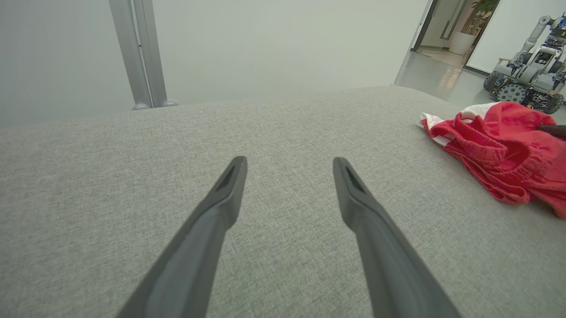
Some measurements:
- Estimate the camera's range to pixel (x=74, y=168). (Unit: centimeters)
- About 16.5 centimeters
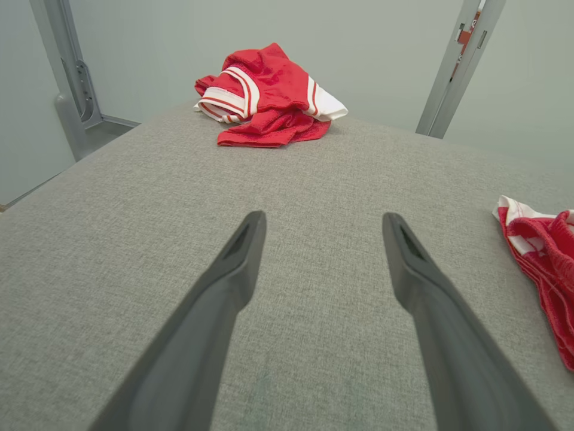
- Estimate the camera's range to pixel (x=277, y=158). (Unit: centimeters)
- About 31.1 centimeters
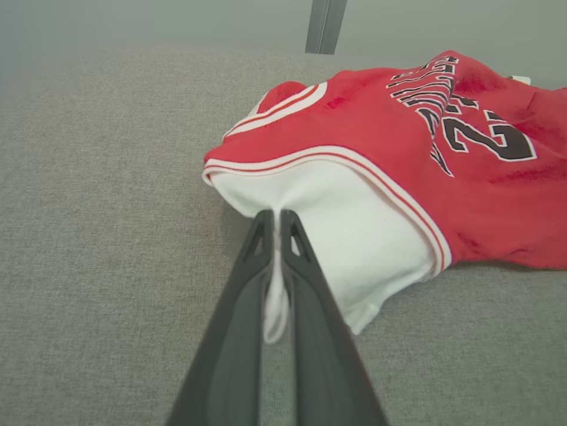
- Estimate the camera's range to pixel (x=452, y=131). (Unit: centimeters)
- About 26.5 centimeters
